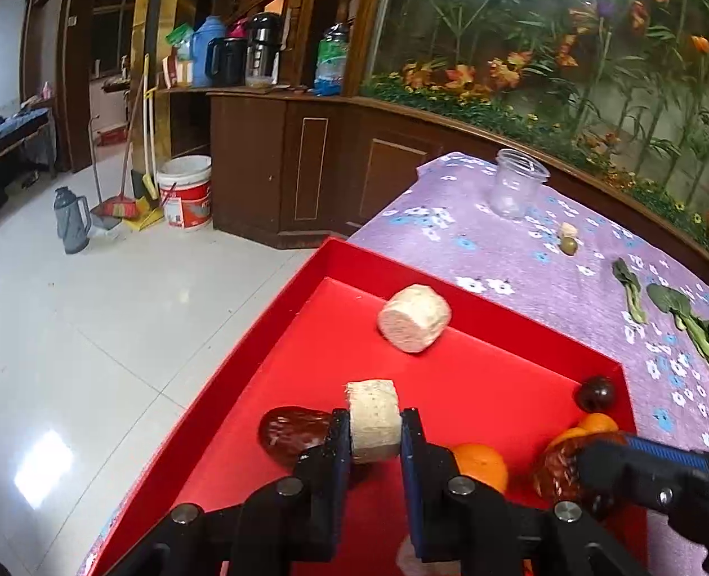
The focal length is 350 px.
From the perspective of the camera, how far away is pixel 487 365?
0.213 metres

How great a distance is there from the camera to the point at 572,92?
96.6 centimetres

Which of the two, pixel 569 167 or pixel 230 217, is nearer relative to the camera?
pixel 569 167

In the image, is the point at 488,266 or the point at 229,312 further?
the point at 229,312

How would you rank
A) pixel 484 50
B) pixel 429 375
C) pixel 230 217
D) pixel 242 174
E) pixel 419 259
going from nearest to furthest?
pixel 429 375 → pixel 419 259 → pixel 484 50 → pixel 242 174 → pixel 230 217

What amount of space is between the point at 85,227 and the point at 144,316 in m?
0.830

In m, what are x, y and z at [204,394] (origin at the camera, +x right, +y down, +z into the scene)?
(-0.061, 0.041, 0.126)

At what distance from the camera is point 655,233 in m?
0.992

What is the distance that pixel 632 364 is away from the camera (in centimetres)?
24.4

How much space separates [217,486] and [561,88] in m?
1.463

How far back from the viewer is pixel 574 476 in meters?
0.097

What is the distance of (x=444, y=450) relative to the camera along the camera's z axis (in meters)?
0.088

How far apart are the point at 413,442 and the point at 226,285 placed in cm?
140.6

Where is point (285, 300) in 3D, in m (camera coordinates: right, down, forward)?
(-0.038, 0.007, 0.188)

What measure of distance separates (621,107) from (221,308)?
1.764 meters

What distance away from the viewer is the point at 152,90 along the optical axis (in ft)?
4.456

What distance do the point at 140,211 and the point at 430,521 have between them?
2.132 meters

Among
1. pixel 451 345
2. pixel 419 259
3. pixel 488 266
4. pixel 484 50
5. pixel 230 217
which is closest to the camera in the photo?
pixel 451 345

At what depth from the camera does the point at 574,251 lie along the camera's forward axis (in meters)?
0.393

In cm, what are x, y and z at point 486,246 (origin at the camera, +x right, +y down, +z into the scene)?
(14.5, -4.8, 36.3)

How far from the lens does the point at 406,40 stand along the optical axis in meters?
1.119

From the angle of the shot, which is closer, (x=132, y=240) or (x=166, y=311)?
(x=166, y=311)

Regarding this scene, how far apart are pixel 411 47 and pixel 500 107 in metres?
0.426
